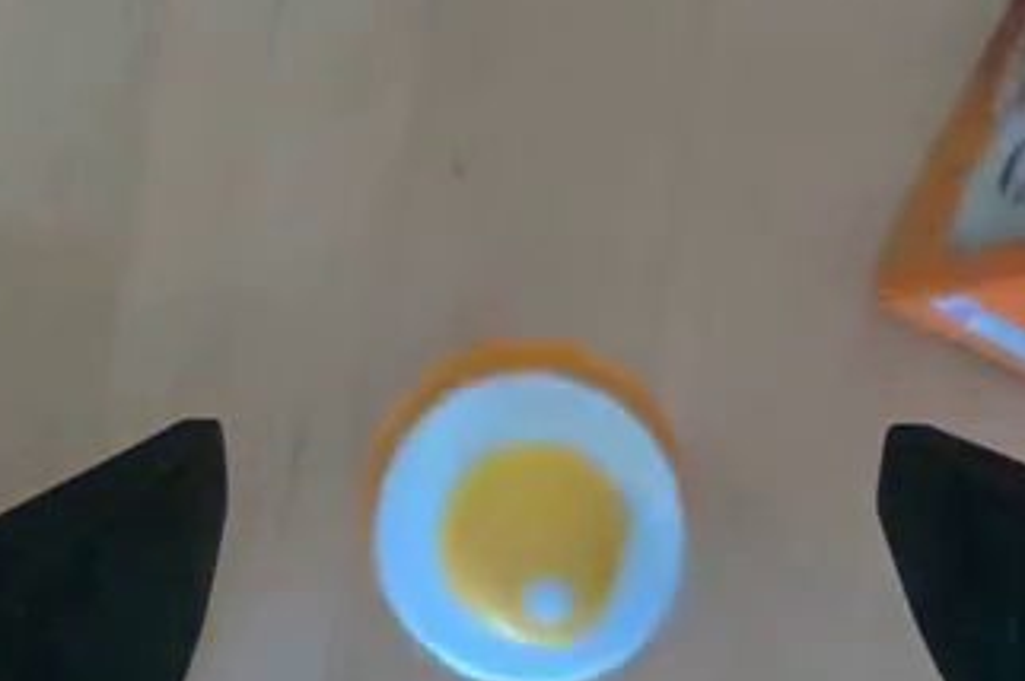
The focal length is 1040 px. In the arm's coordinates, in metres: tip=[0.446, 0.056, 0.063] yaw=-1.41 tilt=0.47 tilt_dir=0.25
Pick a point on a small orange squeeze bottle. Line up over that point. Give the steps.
Small orange squeeze bottle: pixel (530, 520)
Going straight down, the gripper lands at: (566, 468)
Gap right in the picture ≈ -0.005 m
Gap up in the picture ≈ -0.003 m
Picture right, in the arm's axes = (cos(yaw), sin(yaw)) = (cos(-1.41), sin(-1.41)) = (0.160, -0.987)
Picture up, in the arm's axes = (-sin(yaw), cos(yaw)) = (0.987, 0.160)
Move = gap right * picture right + gap up * picture up = -0.005 * (0.160, -0.987) + (-0.003) * (0.987, 0.160) = (-0.004, 0.004) m
Target = tip + move = (0.446, 0.056) + (-0.004, 0.004) = (0.442, 0.060) m
Length of the move = sqrt((-0.004)^2 + 0.004^2) = 0.006 m
Lined up before moving (within 0.02 m)? 0.006 < 0.02, so yes
